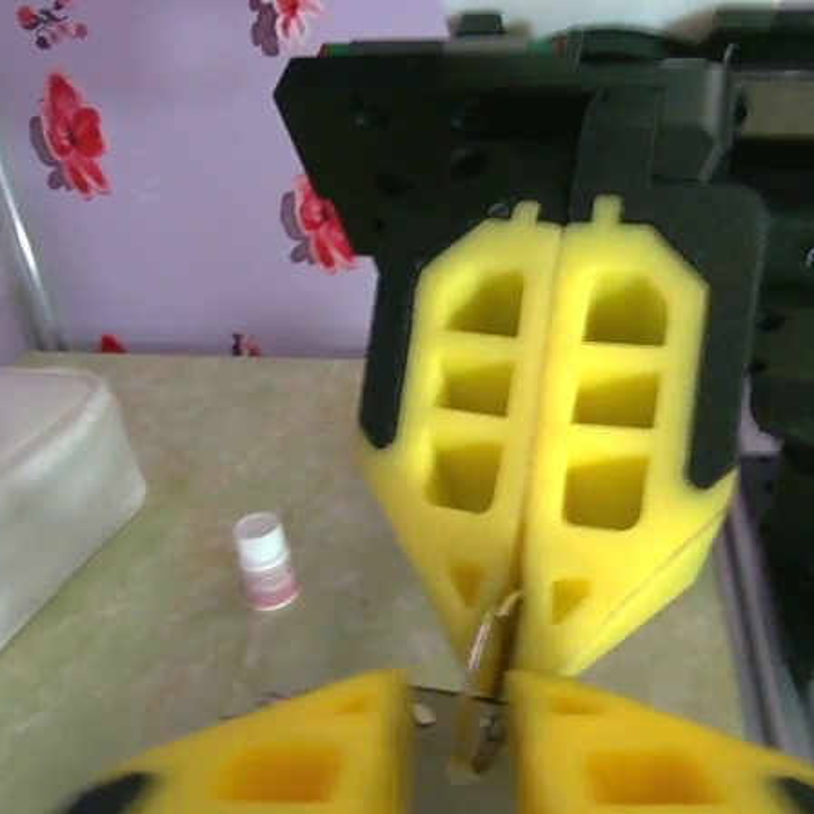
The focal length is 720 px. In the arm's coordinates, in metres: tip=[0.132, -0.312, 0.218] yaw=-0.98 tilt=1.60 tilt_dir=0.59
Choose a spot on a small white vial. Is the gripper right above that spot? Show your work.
Small white vial: pixel (262, 549)
Going straight down, the gripper lands at: (458, 658)
Error right in the picture ~ -0.121 m
Error up in the picture ~ 0.242 m
Picture right, in the arm's axes = (cos(yaw), sin(yaw)) = (cos(-0.98), sin(-0.98)) = (0.557, -0.830)
Picture up, in the arm's axes = (-sin(yaw), cos(yaw)) = (0.830, 0.557)
Move = error right * picture right + error up * picture up = -0.121 * (0.557, -0.830) + 0.242 * (0.830, 0.557) = (0.133, 0.235) m
New position = tip + move = (0.132, -0.312) + (0.133, 0.235) = (0.265, -0.077) m
Length of the move = sqrt(0.133**2 + 0.235**2) = 0.270 m
Lined up (within 0.02 m)? 0.270 >= 0.02, so no
